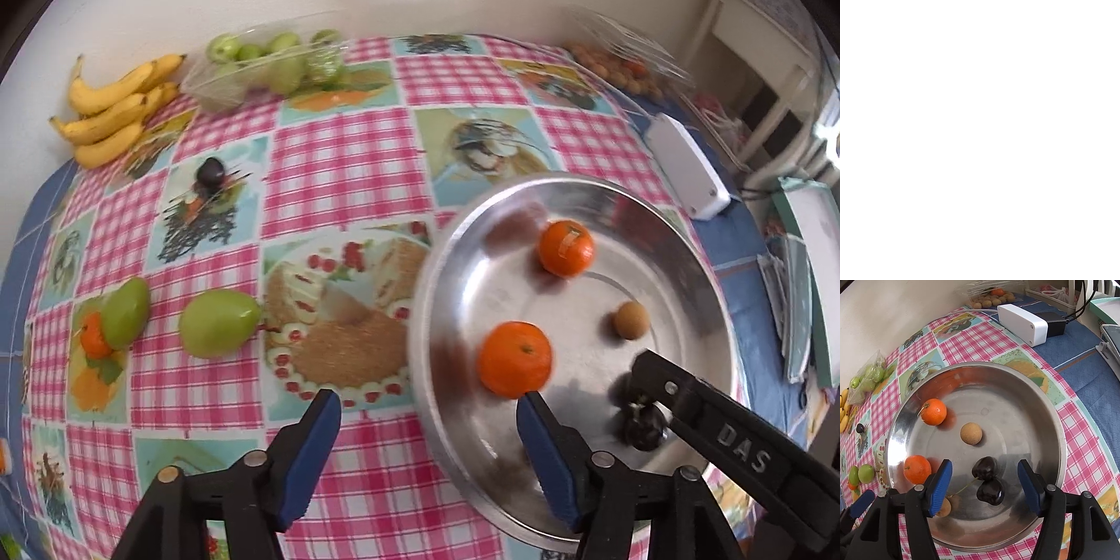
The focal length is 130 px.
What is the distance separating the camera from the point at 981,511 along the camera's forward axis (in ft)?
0.433

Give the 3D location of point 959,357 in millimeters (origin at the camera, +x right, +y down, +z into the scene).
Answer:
(-38, -116, 225)

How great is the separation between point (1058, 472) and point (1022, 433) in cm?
6.3

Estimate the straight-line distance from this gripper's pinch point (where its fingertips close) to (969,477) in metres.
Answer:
0.041

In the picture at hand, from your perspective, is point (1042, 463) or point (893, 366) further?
point (893, 366)

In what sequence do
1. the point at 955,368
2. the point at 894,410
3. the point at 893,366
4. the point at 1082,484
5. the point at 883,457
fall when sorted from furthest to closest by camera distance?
the point at 893,366 → the point at 894,410 → the point at 883,457 → the point at 955,368 → the point at 1082,484

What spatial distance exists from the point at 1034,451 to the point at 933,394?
162 mm

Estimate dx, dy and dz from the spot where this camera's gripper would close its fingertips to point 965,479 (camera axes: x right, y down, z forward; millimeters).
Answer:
(-23, 29, 26)

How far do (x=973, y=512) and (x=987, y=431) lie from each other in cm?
10.6

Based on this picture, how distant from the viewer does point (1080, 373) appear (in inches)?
5.94

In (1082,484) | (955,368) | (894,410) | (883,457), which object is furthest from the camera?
(894,410)

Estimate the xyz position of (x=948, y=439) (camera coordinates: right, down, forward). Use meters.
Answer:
(-0.044, 0.026, 0.177)

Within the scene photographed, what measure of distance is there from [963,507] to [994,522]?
1.74 inches

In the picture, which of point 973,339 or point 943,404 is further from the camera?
point 973,339

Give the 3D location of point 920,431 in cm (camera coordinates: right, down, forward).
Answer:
(-9.5, 1.6, 19.4)

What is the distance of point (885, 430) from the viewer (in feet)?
0.744

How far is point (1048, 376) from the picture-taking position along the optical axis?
6.43 inches

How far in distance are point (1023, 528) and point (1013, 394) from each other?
14.9 centimetres

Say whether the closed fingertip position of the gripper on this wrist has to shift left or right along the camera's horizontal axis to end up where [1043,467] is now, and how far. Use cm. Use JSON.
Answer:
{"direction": "right", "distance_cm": 6.2}

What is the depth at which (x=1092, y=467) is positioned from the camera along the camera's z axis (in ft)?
0.357

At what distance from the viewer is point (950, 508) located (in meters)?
0.135

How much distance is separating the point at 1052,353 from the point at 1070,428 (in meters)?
0.128

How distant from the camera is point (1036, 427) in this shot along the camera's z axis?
0.138 metres

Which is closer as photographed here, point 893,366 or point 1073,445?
point 1073,445

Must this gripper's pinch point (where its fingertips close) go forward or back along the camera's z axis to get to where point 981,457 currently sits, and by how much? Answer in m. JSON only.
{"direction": "forward", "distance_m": 0.029}

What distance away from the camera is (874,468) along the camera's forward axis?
0.210m

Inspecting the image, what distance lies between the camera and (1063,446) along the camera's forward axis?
102 mm
